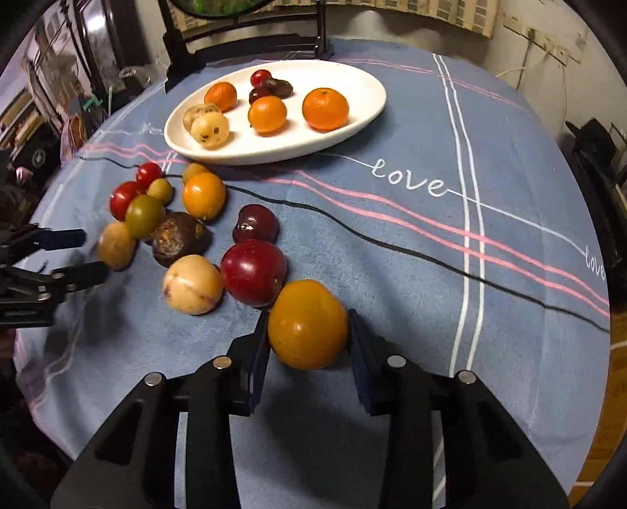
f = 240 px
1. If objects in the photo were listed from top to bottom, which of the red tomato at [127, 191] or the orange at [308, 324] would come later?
The orange.
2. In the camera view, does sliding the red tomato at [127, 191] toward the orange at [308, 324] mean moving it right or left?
Right.
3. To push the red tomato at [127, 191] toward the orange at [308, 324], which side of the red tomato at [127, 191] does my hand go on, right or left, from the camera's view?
Left.
